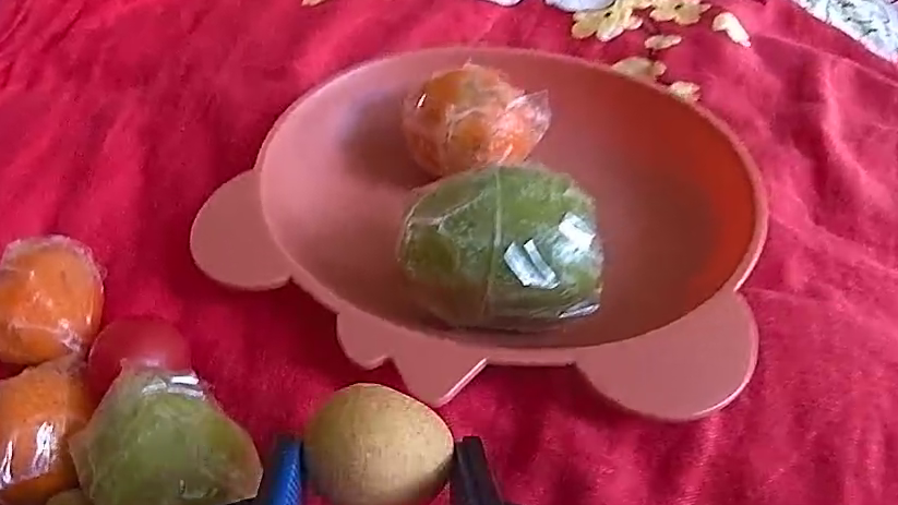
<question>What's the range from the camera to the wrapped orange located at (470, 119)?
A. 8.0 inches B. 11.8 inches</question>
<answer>A. 8.0 inches</answer>
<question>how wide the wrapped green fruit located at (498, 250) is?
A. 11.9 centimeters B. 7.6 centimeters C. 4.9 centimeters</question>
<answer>C. 4.9 centimeters</answer>
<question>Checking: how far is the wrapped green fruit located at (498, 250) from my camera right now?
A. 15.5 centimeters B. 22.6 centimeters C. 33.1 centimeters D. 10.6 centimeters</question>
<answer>A. 15.5 centimeters</answer>
